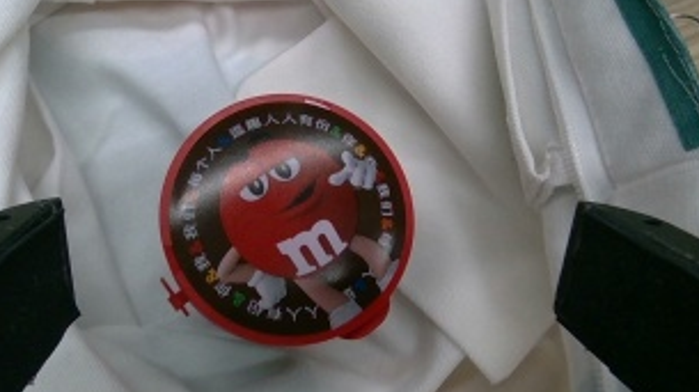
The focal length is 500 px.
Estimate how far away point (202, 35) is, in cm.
21.1
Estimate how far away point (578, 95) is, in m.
0.148
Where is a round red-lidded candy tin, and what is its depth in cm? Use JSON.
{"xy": [287, 218], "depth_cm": 12.2}
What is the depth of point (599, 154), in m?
0.139
